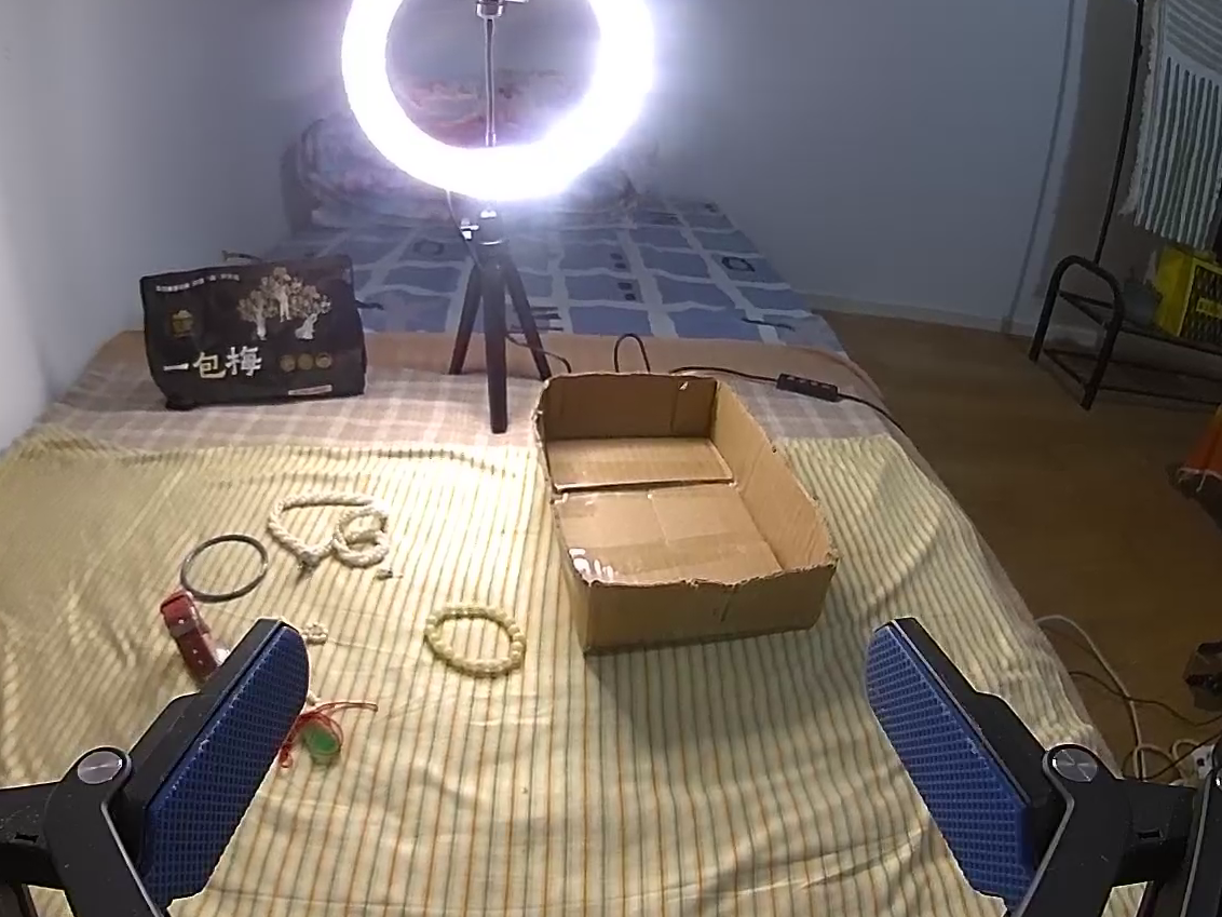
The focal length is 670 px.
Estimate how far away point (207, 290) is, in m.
0.579
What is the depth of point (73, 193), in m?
0.596
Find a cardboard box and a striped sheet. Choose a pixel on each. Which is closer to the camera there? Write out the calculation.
Cardboard box: at (687, 529), depth ≈ 50.1 cm
Striped sheet: at (656, 880), depth ≈ 27.0 cm
Compare the depths: 27.0 < 50.1
Answer: striped sheet
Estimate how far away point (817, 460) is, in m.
0.594
